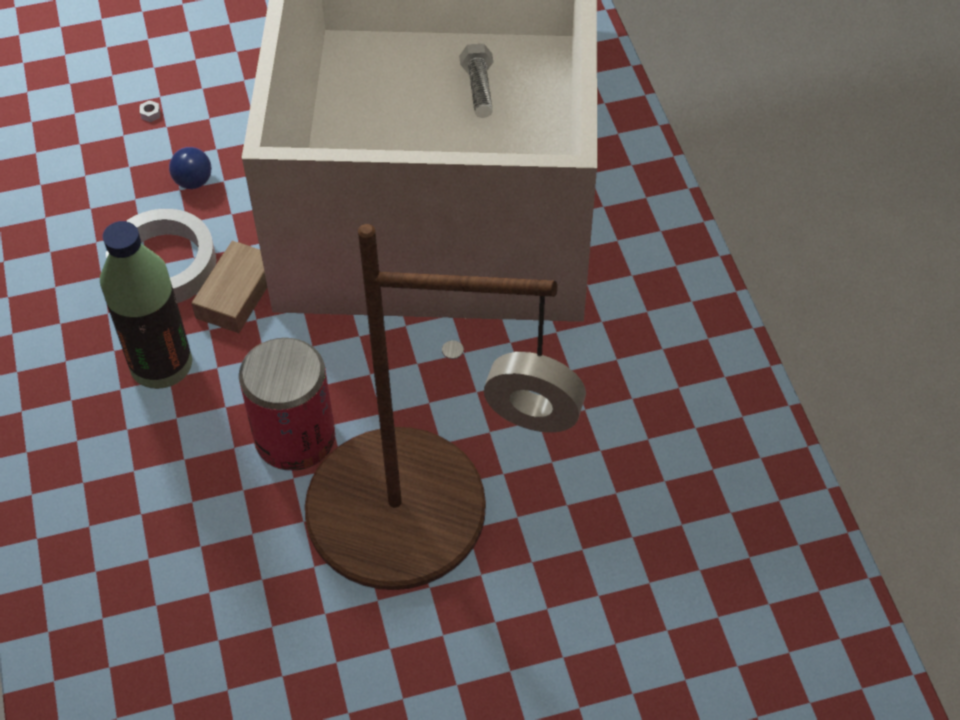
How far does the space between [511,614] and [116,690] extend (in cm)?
33.2

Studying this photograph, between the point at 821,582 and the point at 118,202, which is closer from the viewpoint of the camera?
the point at 821,582

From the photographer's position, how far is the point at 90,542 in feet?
4.33

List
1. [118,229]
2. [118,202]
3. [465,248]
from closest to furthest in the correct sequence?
[118,229] → [465,248] → [118,202]

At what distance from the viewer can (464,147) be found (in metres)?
1.58

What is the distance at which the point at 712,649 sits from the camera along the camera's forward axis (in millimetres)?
1262

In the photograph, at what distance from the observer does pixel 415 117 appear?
63.08 inches

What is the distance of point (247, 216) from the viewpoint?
1.53 metres

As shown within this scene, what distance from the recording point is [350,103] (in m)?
1.61

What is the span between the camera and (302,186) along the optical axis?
1.31m

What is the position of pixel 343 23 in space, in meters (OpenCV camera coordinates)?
(-0.150, -0.371, 1.668)

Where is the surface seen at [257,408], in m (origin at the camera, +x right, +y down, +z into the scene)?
(-0.188, 0.041, 1.281)

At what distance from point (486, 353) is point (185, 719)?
436mm

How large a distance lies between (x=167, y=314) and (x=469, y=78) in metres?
0.48

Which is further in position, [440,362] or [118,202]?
[118,202]

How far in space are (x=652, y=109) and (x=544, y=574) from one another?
22.11 inches

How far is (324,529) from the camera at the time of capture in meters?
1.31

